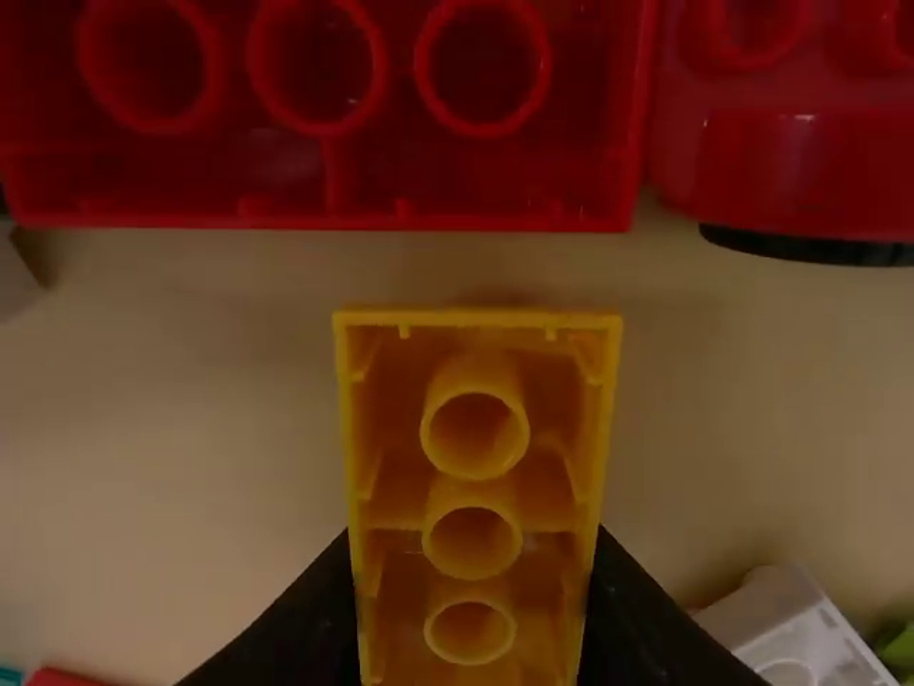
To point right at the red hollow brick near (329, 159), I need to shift 1.5 centimetres left and 6.5 centimetres up.
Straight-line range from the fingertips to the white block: 6.0 centimetres.
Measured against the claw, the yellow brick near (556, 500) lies right.
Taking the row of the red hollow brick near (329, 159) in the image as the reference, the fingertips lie below it.
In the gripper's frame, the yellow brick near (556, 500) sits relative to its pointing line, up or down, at 2.2 centimetres up.
